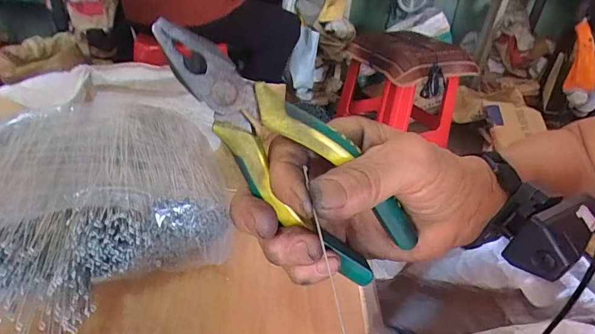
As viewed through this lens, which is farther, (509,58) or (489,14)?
(489,14)

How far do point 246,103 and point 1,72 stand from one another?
5.623 ft

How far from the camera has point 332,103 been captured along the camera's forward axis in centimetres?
215.8

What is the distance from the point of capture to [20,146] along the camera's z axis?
338 millimetres

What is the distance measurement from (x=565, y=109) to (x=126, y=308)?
2374 mm

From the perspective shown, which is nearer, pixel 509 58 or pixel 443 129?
pixel 443 129

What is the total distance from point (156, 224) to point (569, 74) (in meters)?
2.242

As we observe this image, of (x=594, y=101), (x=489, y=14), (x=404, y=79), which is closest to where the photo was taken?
(x=404, y=79)

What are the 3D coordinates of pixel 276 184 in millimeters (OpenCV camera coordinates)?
(-9, 8, 170)

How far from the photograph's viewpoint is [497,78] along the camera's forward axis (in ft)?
7.425

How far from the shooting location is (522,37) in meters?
2.243

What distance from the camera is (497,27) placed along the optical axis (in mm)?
2374

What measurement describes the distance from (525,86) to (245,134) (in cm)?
240.5

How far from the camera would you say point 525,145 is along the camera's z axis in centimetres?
30.7

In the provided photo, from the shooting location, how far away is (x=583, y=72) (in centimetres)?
192.0

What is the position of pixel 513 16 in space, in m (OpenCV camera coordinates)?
(1.255, -0.878, 2.262)

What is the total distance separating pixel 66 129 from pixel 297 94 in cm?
184.2

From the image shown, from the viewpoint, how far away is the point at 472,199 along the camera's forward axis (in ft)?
0.674

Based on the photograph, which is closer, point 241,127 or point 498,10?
point 241,127

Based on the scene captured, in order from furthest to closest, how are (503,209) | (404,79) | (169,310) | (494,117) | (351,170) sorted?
(494,117) → (404,79) → (169,310) → (503,209) → (351,170)

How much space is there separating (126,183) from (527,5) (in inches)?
105.41

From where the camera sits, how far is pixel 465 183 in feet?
0.657

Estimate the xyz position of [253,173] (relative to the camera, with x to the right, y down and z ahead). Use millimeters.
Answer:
(-20, 3, 179)
